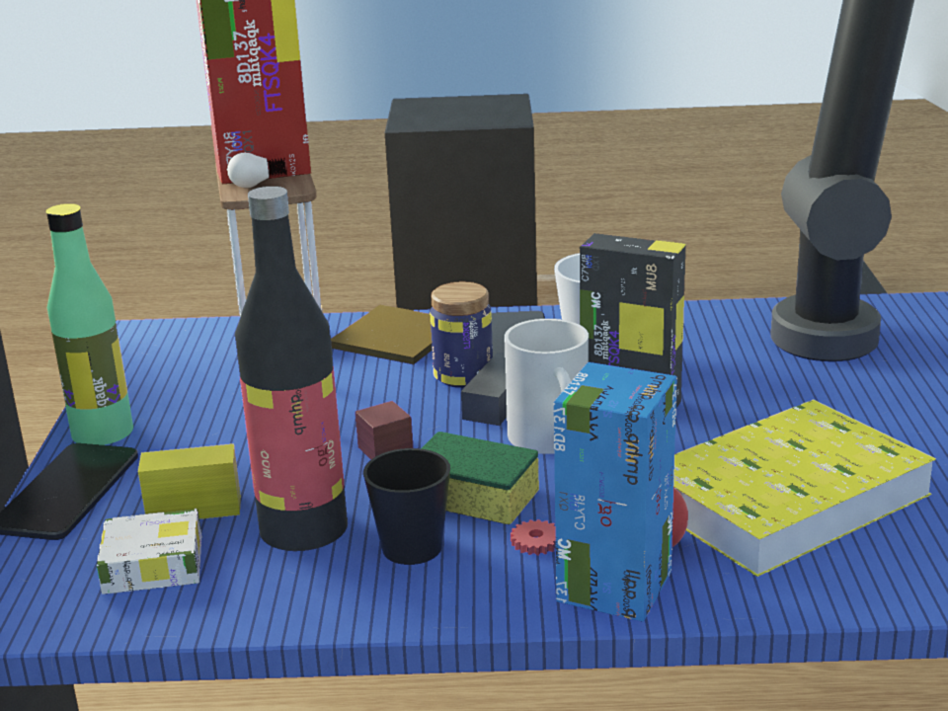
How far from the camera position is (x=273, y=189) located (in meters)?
1.03

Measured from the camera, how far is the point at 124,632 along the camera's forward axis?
102.7cm

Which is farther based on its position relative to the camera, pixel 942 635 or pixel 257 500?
pixel 257 500

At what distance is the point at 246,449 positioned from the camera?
4.208 ft

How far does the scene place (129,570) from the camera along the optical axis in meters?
1.07

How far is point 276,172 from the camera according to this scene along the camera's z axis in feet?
3.95

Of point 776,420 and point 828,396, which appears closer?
point 776,420

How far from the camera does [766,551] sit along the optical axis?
3.477 ft

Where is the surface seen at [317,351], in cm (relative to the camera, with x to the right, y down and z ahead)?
(-12.4, -0.4, 105.8)

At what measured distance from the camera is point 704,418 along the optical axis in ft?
4.28

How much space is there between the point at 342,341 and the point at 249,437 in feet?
1.29

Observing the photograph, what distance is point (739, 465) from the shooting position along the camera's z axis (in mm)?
1149

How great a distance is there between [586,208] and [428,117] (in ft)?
6.21

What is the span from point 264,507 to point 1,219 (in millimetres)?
3900

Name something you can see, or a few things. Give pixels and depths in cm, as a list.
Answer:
- bottle (85,337): 125.4 cm

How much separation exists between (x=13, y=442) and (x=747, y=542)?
96.1 cm

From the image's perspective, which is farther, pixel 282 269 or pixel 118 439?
pixel 118 439

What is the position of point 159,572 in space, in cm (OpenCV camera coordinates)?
(-25.2, 17.4, 107.3)
